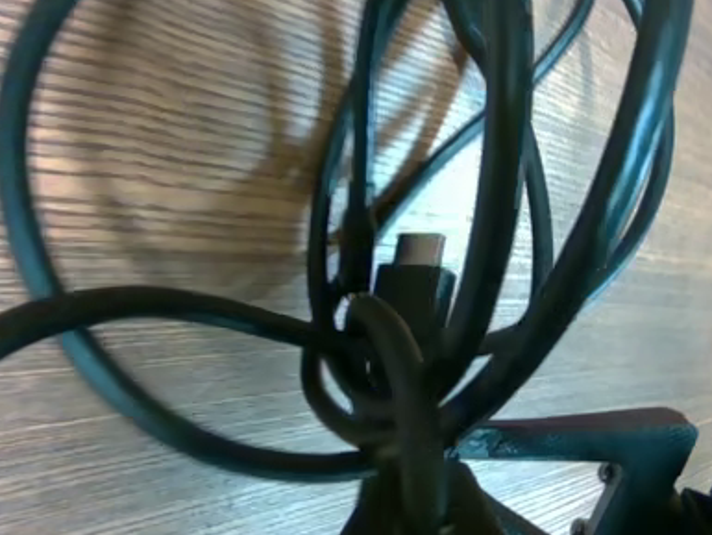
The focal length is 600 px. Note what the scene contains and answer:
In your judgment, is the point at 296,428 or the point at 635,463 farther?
the point at 296,428

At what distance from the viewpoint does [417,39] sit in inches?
6.82

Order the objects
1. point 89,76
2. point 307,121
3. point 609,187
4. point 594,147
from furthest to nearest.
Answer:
1. point 594,147
2. point 307,121
3. point 89,76
4. point 609,187

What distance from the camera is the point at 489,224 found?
0.08 m

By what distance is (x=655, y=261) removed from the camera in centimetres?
30.3

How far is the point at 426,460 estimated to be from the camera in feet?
0.26

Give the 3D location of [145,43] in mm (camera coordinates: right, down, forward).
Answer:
(-45, -48, 136)

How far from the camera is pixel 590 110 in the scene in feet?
0.75

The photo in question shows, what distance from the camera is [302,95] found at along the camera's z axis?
0.524 feet

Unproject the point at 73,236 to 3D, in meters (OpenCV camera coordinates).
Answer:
(-0.062, -0.007, 0.141)

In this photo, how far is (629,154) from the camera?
7.0 centimetres

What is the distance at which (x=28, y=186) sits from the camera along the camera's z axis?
133 mm

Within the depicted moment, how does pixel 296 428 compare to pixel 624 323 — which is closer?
pixel 296 428

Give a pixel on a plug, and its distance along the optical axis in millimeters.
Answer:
[417,276], 155 millimeters

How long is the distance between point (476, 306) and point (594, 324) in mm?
228

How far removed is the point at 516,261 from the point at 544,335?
6.28 inches

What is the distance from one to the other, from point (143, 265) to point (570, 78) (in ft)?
0.53
